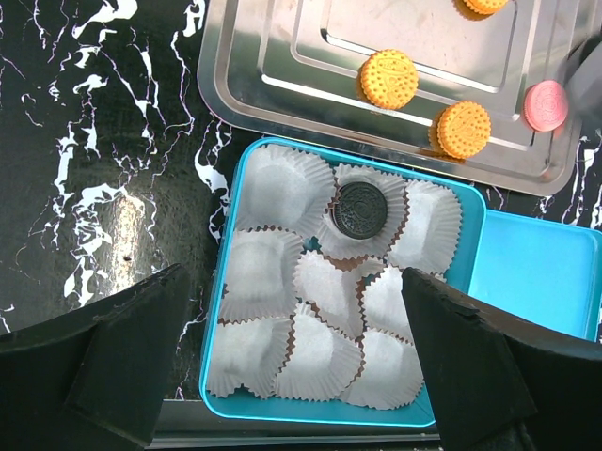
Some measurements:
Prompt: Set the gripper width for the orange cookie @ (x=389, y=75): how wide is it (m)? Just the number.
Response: 0.047

